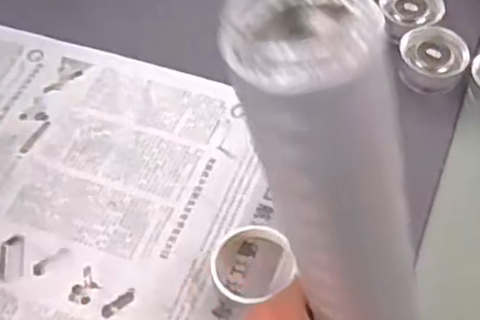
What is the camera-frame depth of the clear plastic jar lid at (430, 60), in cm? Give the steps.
Edges: (399, 58), (470, 58)
Real size across the view ≈ 6.9 cm
Size in the image = 470 - 399 = 71 px
Focal length ≈ 690 px
Depth = focal length * real size / size in the image = 690 * 6.9 / 71 = 67.1 cm
